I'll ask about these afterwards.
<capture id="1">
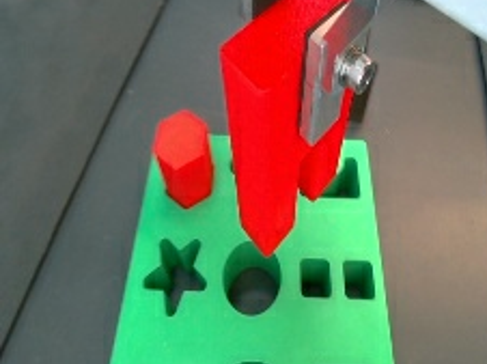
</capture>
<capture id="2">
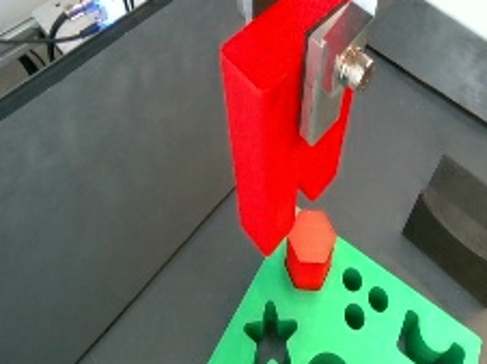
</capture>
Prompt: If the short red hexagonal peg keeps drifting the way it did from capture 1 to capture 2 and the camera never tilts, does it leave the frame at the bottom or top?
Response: bottom

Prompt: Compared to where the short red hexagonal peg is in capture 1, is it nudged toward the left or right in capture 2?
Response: right

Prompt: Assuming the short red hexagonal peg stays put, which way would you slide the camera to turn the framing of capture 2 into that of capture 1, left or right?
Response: right

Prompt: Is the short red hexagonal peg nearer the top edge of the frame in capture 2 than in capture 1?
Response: no

